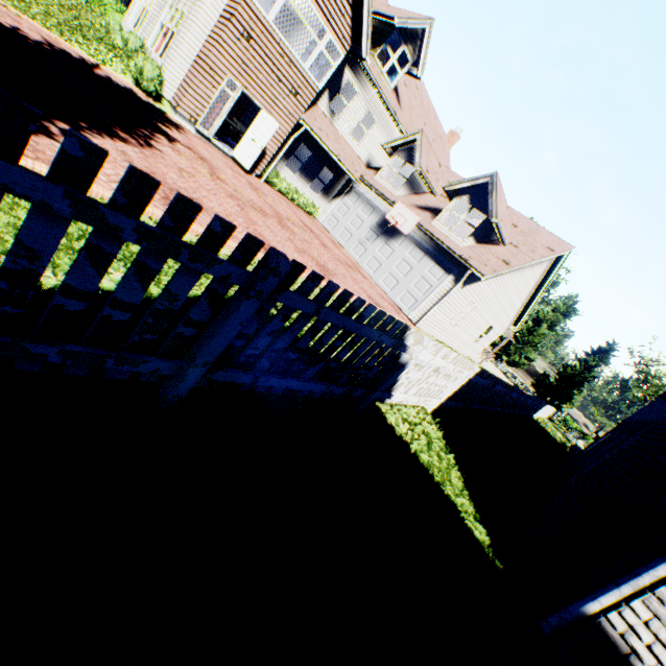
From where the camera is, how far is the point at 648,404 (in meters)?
17.1

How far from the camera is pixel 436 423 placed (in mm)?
6523

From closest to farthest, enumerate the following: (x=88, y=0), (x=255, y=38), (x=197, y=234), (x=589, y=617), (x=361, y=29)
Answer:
(x=589, y=617)
(x=197, y=234)
(x=255, y=38)
(x=361, y=29)
(x=88, y=0)

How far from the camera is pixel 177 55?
12359 mm

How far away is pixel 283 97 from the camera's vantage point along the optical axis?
14.0 metres

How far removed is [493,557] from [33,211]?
17.2 feet

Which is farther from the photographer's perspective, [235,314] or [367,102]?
[367,102]

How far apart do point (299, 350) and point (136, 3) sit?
24.3 metres

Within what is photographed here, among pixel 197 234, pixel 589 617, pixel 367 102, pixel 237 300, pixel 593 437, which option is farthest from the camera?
pixel 593 437

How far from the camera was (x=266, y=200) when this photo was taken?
1310cm

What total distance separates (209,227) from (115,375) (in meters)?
1.13

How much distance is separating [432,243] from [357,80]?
8754mm

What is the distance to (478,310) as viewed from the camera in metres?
17.6

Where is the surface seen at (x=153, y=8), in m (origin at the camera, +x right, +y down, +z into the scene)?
(-8.11, -14.71, 15.19)

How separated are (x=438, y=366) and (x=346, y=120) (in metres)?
16.7

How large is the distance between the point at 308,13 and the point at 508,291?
651 inches

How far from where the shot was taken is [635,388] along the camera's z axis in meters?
50.9

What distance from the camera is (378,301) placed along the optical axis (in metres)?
13.7

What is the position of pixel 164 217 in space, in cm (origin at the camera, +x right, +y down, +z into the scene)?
(-78, -54, 156)

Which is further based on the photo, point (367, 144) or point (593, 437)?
point (593, 437)

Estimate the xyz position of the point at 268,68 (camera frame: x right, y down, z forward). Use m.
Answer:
(-2.49, -10.33, 13.07)

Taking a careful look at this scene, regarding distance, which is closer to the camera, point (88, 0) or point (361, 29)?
point (361, 29)

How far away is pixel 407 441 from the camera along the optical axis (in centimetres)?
485
